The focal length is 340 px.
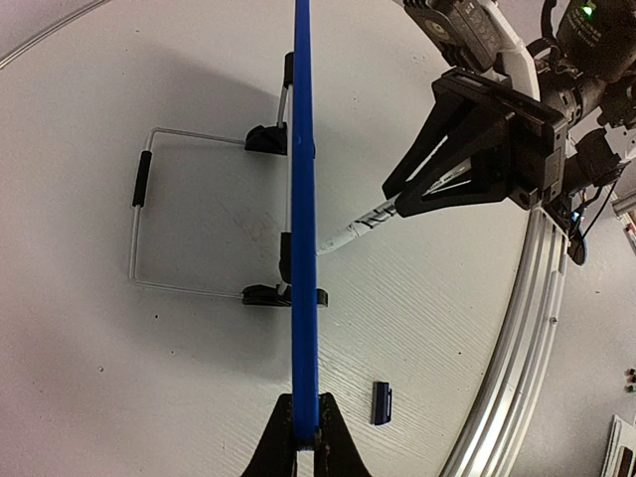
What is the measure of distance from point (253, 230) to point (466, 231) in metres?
0.265

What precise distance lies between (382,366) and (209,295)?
0.174 m

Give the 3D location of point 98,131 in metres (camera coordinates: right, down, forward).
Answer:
(-0.218, -0.104, 0.293)

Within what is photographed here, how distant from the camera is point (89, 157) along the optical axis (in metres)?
0.282

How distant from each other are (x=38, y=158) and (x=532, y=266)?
623mm

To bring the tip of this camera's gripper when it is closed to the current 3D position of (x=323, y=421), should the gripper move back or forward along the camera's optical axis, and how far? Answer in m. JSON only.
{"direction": "back", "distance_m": 0.020}

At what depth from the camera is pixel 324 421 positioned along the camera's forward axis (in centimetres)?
7.3

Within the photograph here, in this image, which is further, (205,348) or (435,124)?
(205,348)

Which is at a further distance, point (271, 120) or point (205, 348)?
point (271, 120)

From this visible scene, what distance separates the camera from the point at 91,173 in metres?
0.278

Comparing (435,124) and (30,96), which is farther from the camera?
(30,96)

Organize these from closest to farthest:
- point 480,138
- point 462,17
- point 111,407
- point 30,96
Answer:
point 462,17, point 480,138, point 111,407, point 30,96

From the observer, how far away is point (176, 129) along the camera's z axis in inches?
12.66

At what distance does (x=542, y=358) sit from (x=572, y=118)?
332 millimetres

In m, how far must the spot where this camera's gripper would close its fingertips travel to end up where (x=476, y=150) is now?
0.157

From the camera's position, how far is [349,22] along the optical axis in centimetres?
48.6

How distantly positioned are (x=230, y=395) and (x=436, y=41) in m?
0.292

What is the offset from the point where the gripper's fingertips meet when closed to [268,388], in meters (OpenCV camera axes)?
(-0.035, 0.080, 0.171)

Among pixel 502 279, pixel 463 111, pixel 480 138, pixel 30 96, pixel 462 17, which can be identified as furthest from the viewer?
pixel 502 279

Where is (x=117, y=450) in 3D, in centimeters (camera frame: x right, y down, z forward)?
(-15.6, 17.8, 20.5)

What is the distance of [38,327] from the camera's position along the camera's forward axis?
0.216m

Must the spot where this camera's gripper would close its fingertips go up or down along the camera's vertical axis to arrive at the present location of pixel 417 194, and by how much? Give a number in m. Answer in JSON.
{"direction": "up", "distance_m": 0.074}

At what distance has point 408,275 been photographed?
1.136ft

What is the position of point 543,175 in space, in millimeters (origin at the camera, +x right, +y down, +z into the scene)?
(138, -34, 165)

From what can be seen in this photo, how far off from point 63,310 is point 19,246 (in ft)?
0.255

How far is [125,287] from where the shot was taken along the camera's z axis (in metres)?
0.256

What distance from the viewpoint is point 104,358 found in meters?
0.230
